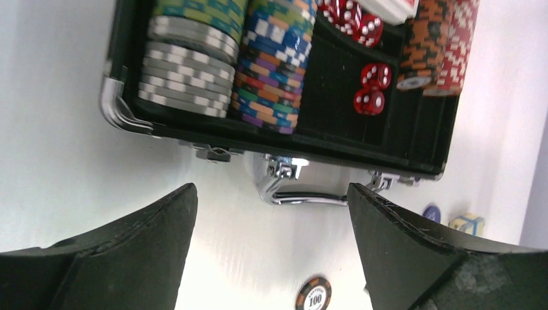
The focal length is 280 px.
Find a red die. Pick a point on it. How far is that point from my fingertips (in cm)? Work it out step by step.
Where the fingertips would meet: pixel (272, 189), depth ≈ 14.9 cm
Red die: pixel (368, 98), depth ≈ 21.9 cm
Forward = object depth - fingertip depth = 21.9 - 14.9 = 7.0 cm
Right of the fingertips ≈ 7.5 cm
Down from the fingertips ≈ -6.3 cm
Total distance = sqrt(forward^2 + right^2 + down^2) = sqrt(7.0^2 + 7.5^2 + (-6.3)^2) = 12.0 cm
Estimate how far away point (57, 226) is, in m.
0.130
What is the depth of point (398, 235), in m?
0.089
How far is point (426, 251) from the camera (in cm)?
7.3
